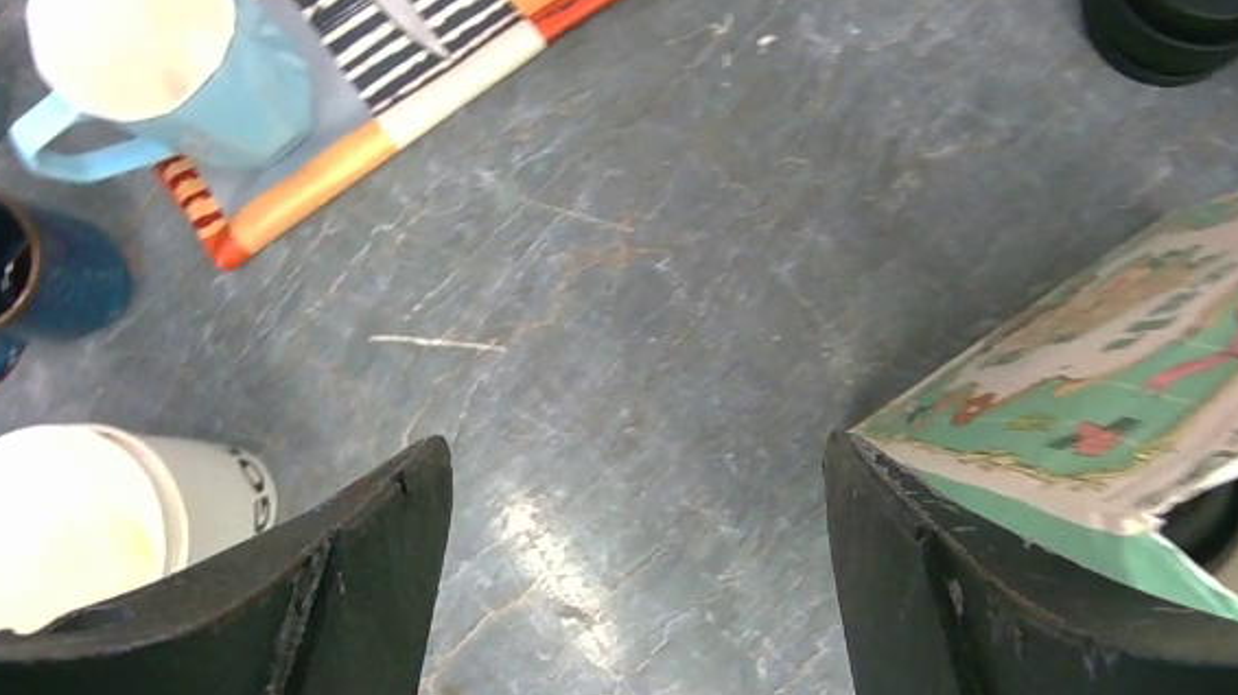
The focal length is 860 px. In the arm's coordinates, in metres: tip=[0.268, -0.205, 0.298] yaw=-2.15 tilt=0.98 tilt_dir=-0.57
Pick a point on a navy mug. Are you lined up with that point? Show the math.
Navy mug: at (38, 248)
Spot straight below the gripper: (656, 444)
Error right in the picture ≈ -0.264 m
Error up in the picture ≈ 0.086 m
Picture right, in the arm's axes = (cos(yaw), sin(yaw)) = (cos(-2.15), sin(-2.15)) = (-0.547, -0.837)
Picture up, in the arm's axes = (-sin(yaw), cos(yaw)) = (0.837, -0.547)
Move = error right × picture right + error up × picture up = -0.264 × (-0.547, -0.837) + 0.086 × (0.837, -0.547) = (0.216, 0.174) m
New position = tip + move = (0.268, -0.205) + (0.216, 0.174) = (0.484, -0.031) m
Length of the move = √(0.216² + 0.174²) = 0.277 m
Lined up (within 0.02 m)? 0.277 ≥ 0.02, so no
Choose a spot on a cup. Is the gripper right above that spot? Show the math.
Cup: at (156, 44)
Spot straight below the gripper: (656, 444)
Error right in the picture ≈ -0.194 m
Error up in the picture ≈ 0.158 m
Picture right, in the arm's axes = (cos(yaw), sin(yaw)) = (cos(-2.15), sin(-2.15)) = (-0.547, -0.837)
Picture up, in the arm's axes = (-sin(yaw), cos(yaw)) = (0.837, -0.547)
Move = error right × picture right + error up × picture up = -0.194 × (-0.547, -0.837) + 0.158 × (0.837, -0.547) = (0.238, 0.076) m
New position = tip + move = (0.268, -0.205) + (0.238, 0.076) = (0.506, -0.129) m
Length of the move = √(0.238² + 0.076²) = 0.250 m
Lined up (within 0.02 m)? 0.250 ≥ 0.02, so no
